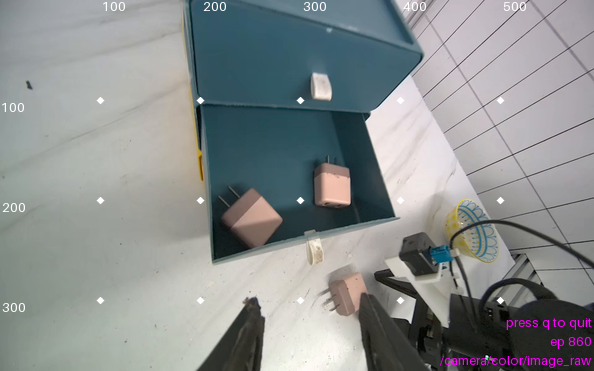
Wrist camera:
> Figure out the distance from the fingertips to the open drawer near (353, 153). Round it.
roughly 21 centimeters
